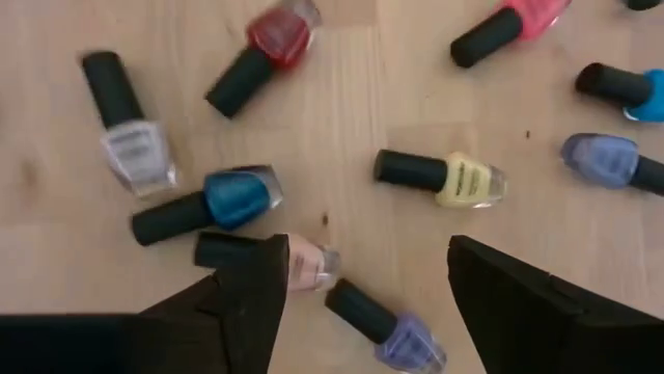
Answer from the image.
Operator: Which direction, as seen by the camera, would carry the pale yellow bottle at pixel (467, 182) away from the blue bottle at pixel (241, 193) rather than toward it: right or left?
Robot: Right
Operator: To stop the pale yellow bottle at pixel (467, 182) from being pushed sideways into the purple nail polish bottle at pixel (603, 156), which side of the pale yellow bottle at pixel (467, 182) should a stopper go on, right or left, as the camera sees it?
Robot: Right
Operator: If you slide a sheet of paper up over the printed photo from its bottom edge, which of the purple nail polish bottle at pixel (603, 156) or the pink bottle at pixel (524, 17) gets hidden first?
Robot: The purple nail polish bottle
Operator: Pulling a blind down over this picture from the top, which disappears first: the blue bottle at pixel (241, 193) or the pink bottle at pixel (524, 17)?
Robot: The pink bottle
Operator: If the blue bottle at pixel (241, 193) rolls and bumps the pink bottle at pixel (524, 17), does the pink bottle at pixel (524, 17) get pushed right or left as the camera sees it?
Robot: Right
